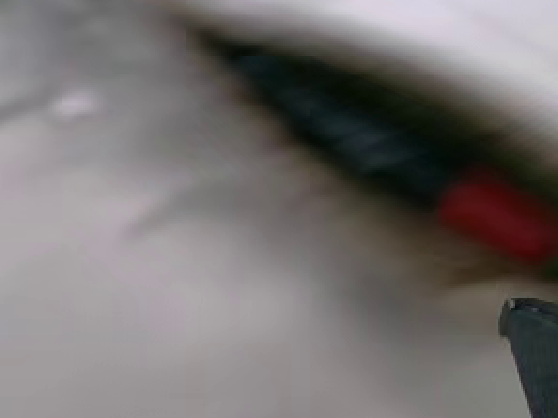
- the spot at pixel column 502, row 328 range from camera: 11.0 centimetres.
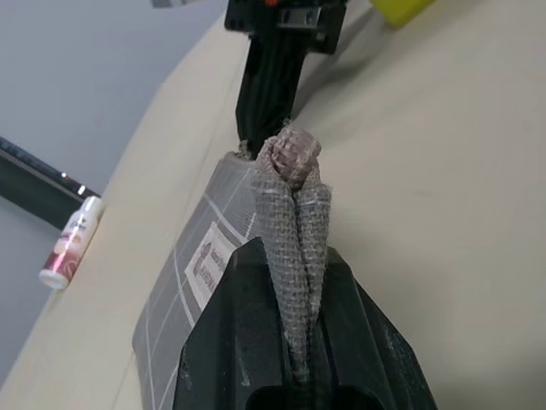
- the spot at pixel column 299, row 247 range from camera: 6.8 centimetres.
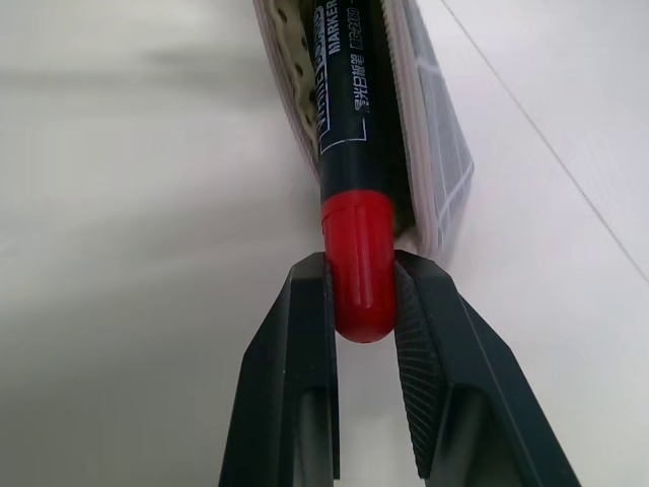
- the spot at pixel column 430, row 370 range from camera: 6.4 centimetres.
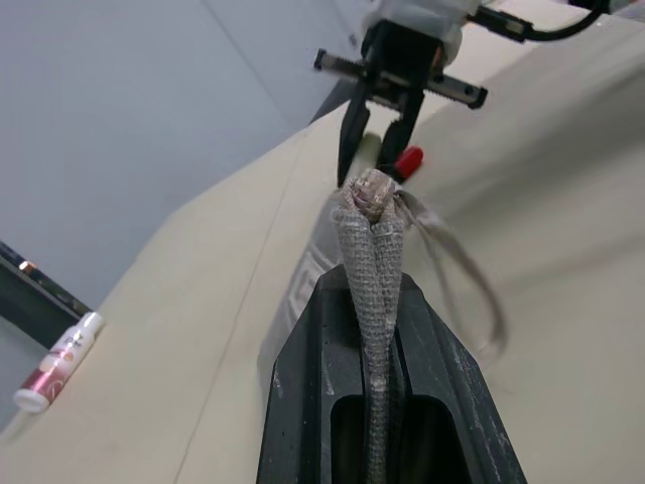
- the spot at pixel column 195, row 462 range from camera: 22.4 centimetres.
